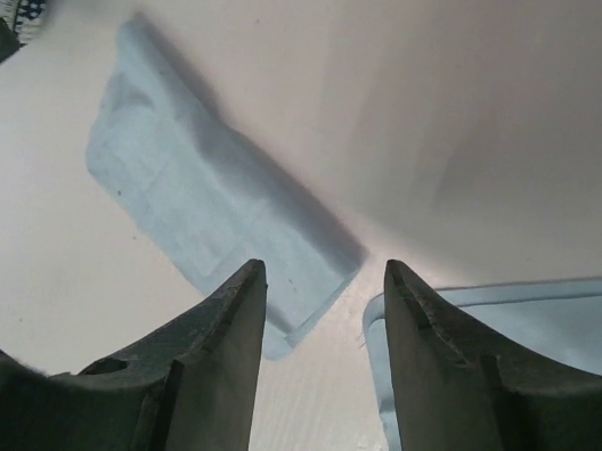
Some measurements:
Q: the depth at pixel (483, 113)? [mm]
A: 146 mm or so.
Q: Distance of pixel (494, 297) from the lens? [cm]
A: Somewhere near 15.5 cm.
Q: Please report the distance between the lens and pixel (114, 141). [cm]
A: Around 22.7 cm.
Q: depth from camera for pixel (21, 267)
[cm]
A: Close to 28.4 cm.
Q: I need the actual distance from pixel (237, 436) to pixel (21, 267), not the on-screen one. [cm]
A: My estimate is 23.5 cm.
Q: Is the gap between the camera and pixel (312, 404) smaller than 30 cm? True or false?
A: True.
